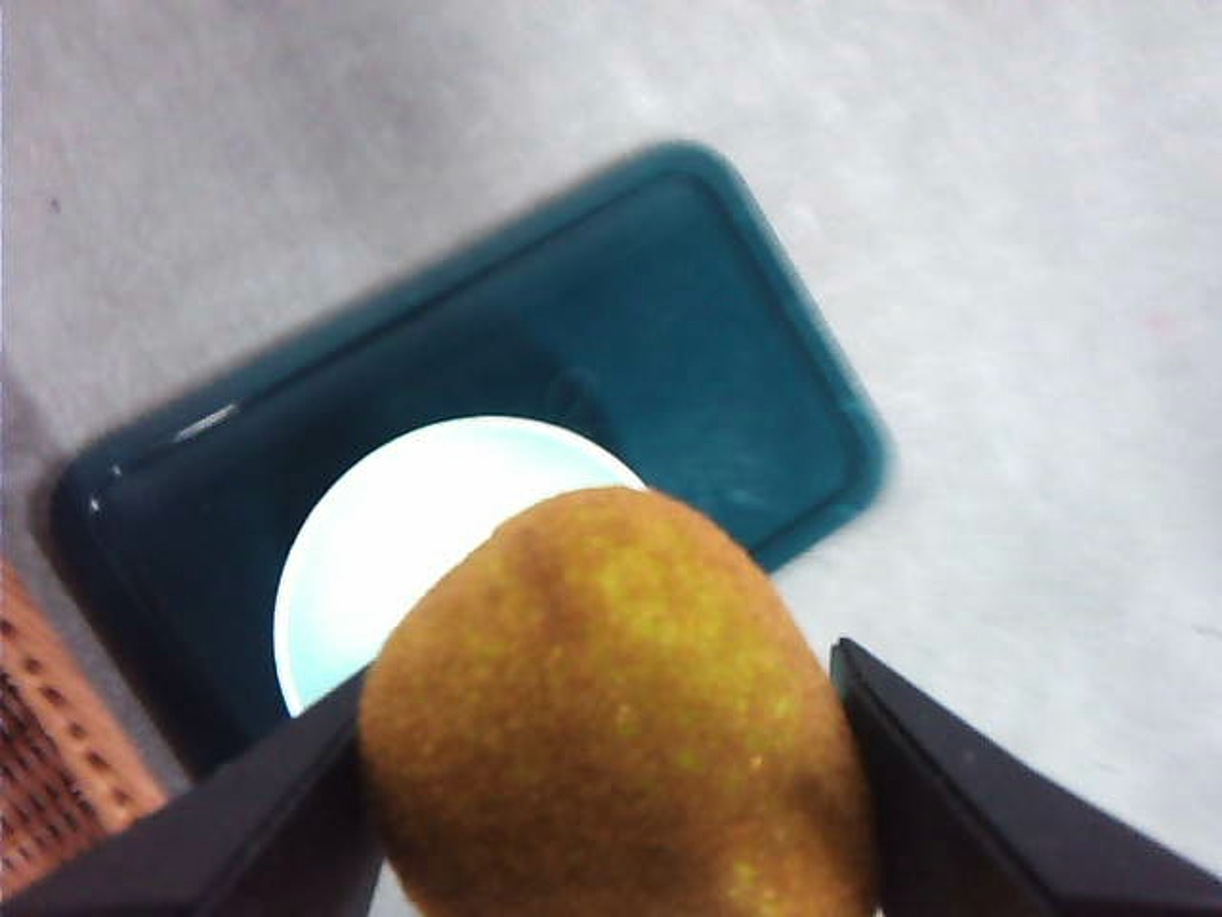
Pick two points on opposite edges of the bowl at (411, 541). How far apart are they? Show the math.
Actual span ≈ 10.4 cm
Opposite edges: (274, 624), (569, 430)
Span in the image = √((569 − 274)² + (624 − 430)²) = 353 px
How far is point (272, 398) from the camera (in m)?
0.302
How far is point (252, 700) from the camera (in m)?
0.291
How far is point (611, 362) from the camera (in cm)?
32.5
